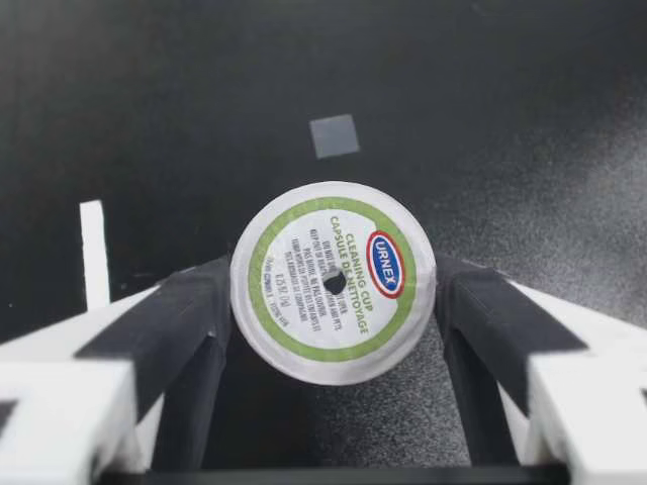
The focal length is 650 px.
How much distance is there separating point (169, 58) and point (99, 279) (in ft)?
0.33

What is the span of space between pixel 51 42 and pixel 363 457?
21.7 centimetres

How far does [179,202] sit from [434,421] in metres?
0.13

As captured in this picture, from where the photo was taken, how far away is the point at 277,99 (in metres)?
0.27

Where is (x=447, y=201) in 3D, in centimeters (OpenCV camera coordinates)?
(4.2, -1.5, 26.0)

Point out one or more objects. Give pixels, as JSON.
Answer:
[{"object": "capsule", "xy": [334, 282]}]

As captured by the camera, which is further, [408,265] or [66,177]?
[66,177]

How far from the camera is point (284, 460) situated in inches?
9.04

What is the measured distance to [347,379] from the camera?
0.12m

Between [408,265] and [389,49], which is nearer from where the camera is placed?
[408,265]

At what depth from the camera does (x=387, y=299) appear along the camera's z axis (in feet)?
0.40

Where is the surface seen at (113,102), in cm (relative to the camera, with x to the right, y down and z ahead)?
(-9.7, -5.8, 27.2)

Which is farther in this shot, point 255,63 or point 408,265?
point 255,63

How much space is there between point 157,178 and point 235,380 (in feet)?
0.29

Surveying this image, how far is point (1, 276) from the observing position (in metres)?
0.25

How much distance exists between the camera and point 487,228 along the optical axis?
257 millimetres

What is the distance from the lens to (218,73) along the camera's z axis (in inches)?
10.88

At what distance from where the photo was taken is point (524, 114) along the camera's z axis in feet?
0.89
